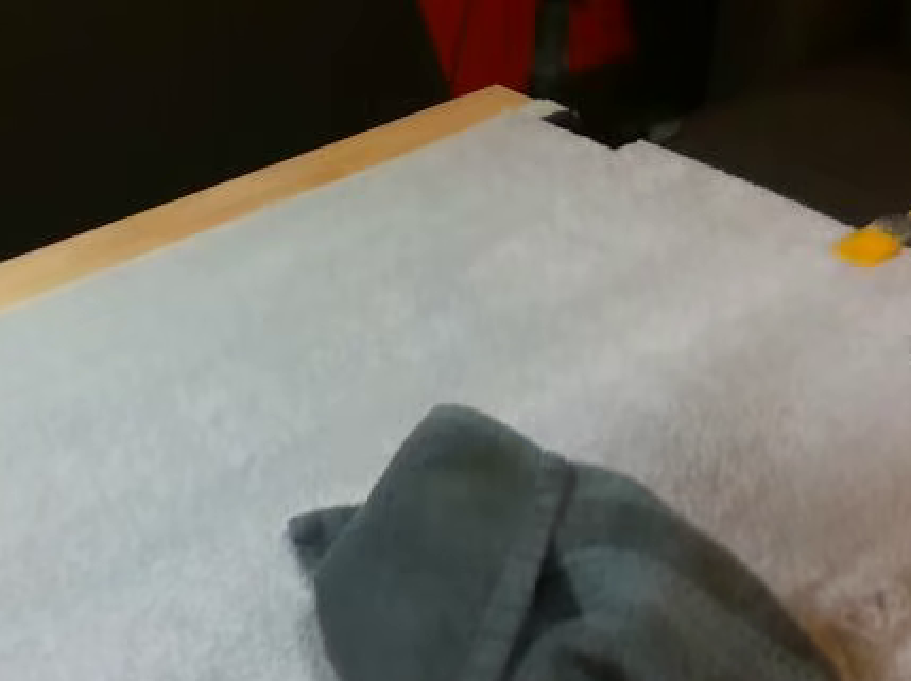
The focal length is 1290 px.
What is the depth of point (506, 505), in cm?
55.1
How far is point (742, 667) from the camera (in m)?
0.492
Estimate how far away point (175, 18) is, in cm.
95.8
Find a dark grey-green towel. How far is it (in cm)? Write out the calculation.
Location: (572, 677)
Endpoints: (325, 642), (810, 642)
Size in pixels = 810 - 325 = 485 px
Actual size: about 18.9 cm
Depth = focal length * actual size / size in pixels = 1290 * 18.9 / 485 = 50.3 cm
